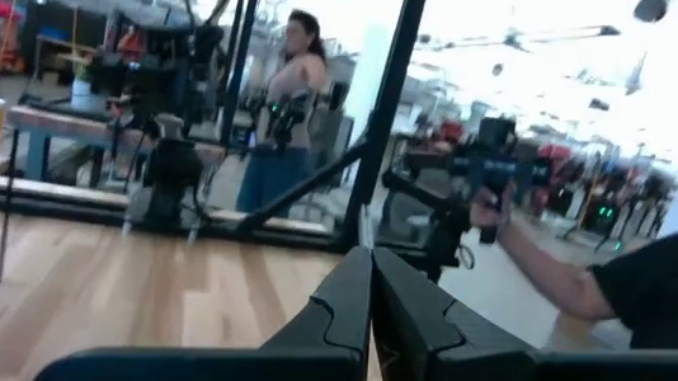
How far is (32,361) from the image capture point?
14.57 inches

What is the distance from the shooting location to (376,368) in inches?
19.51

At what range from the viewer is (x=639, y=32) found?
3683mm

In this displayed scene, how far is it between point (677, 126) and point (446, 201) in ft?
13.41

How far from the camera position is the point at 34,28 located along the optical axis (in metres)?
2.85

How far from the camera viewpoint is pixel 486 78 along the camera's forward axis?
12.934 ft

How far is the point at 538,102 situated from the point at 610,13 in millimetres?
950

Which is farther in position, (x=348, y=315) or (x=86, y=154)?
(x=86, y=154)

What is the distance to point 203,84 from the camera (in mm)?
614

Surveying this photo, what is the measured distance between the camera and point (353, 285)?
0.08 meters

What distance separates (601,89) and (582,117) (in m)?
0.29

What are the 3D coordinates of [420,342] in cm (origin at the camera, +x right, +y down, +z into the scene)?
(1.3, 2.4, 6.5)

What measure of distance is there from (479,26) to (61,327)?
4.12 m

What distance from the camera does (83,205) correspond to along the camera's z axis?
71.7cm

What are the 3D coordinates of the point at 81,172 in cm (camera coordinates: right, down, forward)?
(-145.0, -10.3, 230.6)

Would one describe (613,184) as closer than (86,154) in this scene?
No

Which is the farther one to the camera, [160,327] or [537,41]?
[537,41]

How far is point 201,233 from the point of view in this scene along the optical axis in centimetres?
75.3

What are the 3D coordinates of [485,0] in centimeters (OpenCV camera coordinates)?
(134.6, -174.0, 377.2)

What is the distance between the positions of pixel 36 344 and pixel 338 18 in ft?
10.14

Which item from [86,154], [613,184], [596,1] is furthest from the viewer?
[613,184]

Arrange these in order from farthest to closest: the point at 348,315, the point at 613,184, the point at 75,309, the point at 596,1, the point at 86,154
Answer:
the point at 613,184 → the point at 596,1 → the point at 86,154 → the point at 75,309 → the point at 348,315

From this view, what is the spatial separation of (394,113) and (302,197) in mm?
237
